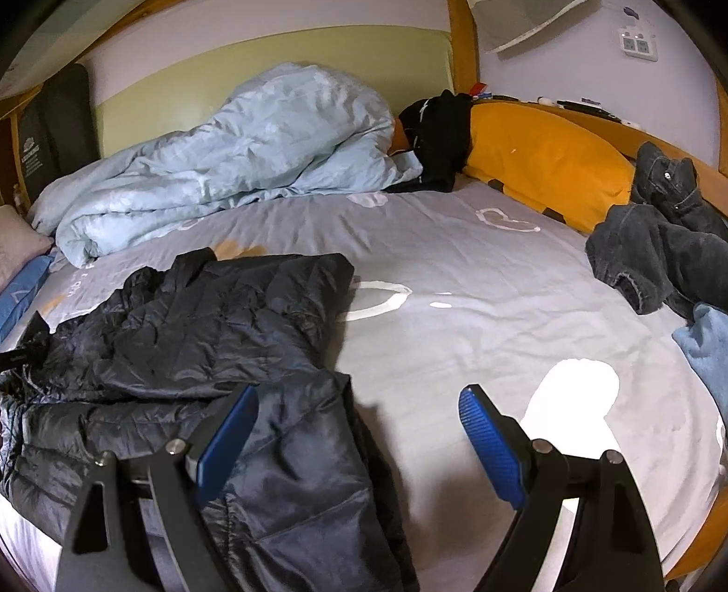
**Question:** please estimate depth for the jacket near column 198, row 348
[centimetres]
**Answer:** 21.6 centimeters.

**Question:** Which is further off, the surface at column 265, row 519 or the bed near column 455, row 284?
**Answer:** The bed near column 455, row 284.

**Question:** What depth does the camera see the light blue duvet near column 223, row 158 at in centimetres?
**Answer:** 56.8 centimeters.

**Question:** Can you tell if the surface at column 401, row 341 is closer to the camera than the orange cushion near column 548, row 153?
**Answer:** Yes.

**Question:** depth check: the surface at column 382, row 370 beyond the surface at column 159, row 124?
**Answer:** No.

**Question:** What's the range from the camera to the surface at column 388, row 315 in centimetres?
**Answer:** 27.8 centimeters.

